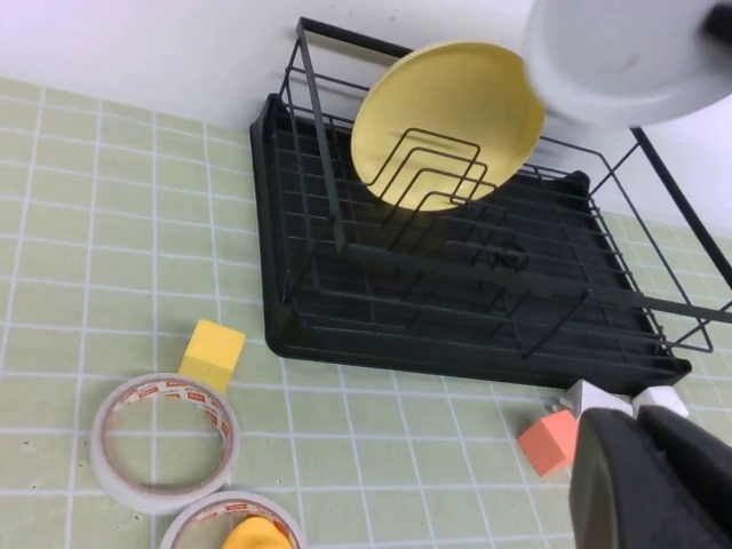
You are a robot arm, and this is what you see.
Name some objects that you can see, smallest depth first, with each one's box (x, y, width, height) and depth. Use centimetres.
- tape roll: [90, 374, 150, 141], 42.0 cm
- tape roll: [159, 491, 148, 58], 44.0 cm
- yellow object: [178, 319, 68, 74], 47.9 cm
- black dish rack: [250, 18, 482, 377], 52.6 cm
- orange block: [518, 409, 61, 67], 56.1 cm
- yellow plate: [351, 42, 193, 168], 65.6 cm

